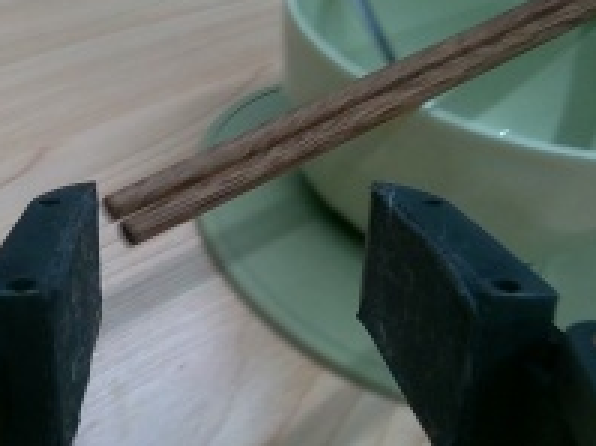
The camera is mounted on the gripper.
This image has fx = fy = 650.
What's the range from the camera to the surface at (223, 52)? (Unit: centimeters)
About 29.1 cm.

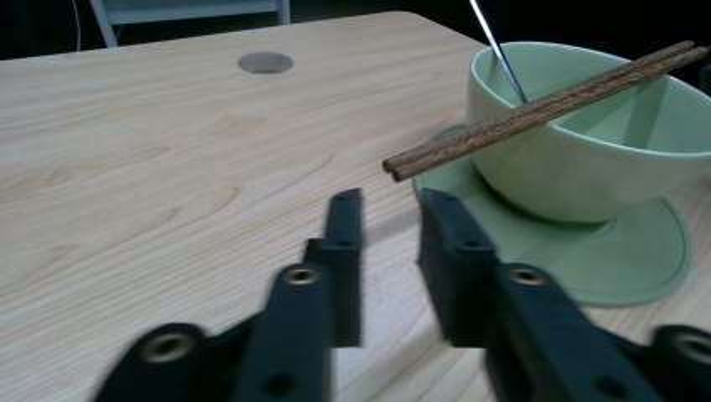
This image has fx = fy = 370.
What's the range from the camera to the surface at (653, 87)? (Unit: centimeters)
About 20.7 cm.

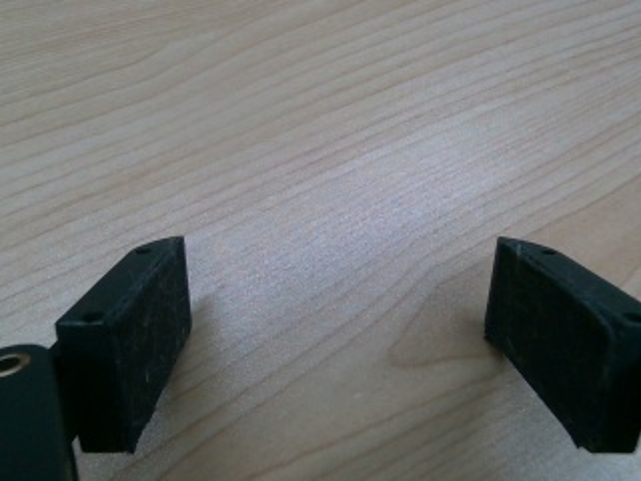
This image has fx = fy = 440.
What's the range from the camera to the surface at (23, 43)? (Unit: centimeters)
About 15.0 cm.

